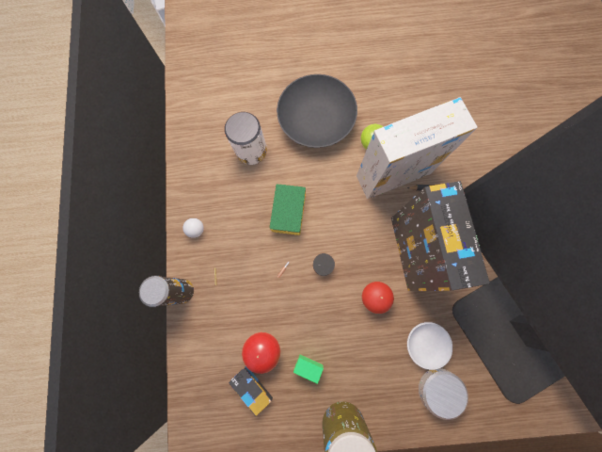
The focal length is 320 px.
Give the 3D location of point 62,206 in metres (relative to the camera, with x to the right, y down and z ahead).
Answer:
(-0.459, -0.037, 0.615)

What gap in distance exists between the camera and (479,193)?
519 mm

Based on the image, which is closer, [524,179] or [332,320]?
[524,179]

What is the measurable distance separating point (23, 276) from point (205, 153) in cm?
114.0

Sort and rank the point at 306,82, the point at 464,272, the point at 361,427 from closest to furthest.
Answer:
the point at 464,272 < the point at 361,427 < the point at 306,82

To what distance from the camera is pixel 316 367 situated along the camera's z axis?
2.028 ft

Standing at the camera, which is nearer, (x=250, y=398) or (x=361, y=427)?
(x=361, y=427)

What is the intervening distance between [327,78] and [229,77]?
0.249 meters

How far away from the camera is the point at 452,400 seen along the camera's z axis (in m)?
0.602

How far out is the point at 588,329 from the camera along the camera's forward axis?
0.448 meters

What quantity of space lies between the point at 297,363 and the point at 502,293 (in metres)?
0.445

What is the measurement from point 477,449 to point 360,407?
572mm

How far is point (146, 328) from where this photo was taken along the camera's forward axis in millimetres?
852

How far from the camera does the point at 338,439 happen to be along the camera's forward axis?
49.3cm

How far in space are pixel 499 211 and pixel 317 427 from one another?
0.520 m

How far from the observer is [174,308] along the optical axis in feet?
2.249

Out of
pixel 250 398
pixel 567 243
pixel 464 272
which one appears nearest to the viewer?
pixel 567 243

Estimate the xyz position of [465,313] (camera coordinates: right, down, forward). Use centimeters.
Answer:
(33.7, 17.9, 65.7)

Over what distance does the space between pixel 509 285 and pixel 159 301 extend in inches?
24.39

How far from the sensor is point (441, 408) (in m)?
0.600

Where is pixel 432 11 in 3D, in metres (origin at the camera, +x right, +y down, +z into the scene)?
(0.335, -0.547, 0.817)

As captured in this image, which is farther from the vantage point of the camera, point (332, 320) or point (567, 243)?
point (332, 320)

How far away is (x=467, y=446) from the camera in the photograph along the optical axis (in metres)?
0.952
